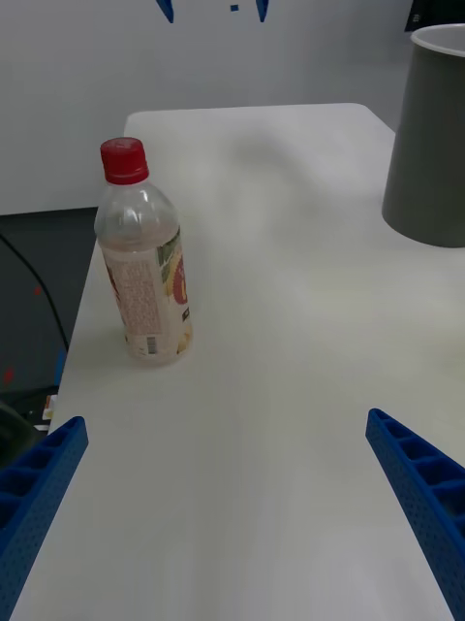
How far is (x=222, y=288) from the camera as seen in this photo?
0.472m

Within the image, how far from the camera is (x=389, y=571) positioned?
0.261 metres

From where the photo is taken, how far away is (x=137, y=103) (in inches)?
66.19

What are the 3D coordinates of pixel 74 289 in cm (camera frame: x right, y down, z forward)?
(-65.9, -10.1, 162.2)

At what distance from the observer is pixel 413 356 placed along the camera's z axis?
15.65 inches

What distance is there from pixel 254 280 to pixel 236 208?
0.183m

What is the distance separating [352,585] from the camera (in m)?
0.254

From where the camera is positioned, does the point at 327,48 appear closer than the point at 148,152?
No

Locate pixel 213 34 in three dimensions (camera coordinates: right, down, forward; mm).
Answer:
(-61, -1142, 1543)

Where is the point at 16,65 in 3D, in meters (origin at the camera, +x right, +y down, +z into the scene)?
(-0.842, -0.985, 1.498)

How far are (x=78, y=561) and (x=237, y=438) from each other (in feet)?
0.480

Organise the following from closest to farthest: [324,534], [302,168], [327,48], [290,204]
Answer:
1. [324,534]
2. [290,204]
3. [302,168]
4. [327,48]

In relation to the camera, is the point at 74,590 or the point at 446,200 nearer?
the point at 74,590

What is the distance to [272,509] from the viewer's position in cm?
28.8

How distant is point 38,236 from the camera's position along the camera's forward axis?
1905mm

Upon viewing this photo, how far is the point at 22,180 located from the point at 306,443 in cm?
200.9

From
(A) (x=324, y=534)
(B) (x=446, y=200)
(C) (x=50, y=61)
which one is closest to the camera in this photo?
(A) (x=324, y=534)

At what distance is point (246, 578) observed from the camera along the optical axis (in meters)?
0.256

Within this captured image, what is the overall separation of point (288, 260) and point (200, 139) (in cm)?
45.4

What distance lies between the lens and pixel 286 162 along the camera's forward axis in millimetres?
737

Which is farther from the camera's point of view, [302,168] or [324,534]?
[302,168]

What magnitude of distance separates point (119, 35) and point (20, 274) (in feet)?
3.517

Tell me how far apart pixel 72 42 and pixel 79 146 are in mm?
415
